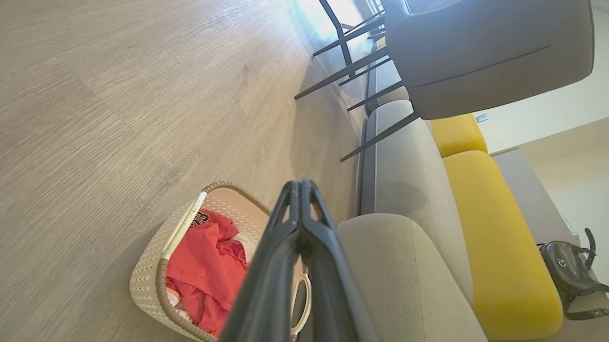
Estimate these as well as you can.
[request] Between the point at (188,144) and the point at (307,23), which is nearer the lens?
(1) the point at (307,23)
(2) the point at (188,144)
[reply] 2
[request] Between the point at (510,204) and the point at (142,186), which is nearer the lens?
(1) the point at (510,204)
(2) the point at (142,186)
[reply] 2
[request] Between the point at (544,276) and the point at (27,235), which is nearer the lens?
(1) the point at (27,235)
(2) the point at (544,276)
[reply] 1
